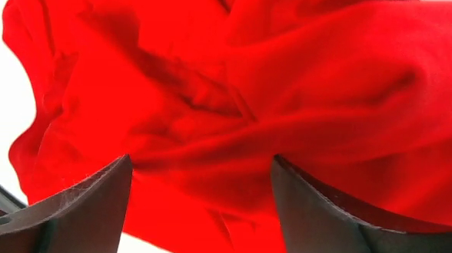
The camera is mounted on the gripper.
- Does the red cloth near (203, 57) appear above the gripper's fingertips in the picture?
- Yes
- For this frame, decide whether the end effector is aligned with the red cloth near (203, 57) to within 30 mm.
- Yes
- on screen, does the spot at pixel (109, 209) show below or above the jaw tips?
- Below
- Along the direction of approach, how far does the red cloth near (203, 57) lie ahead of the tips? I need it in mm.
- Around 65 mm
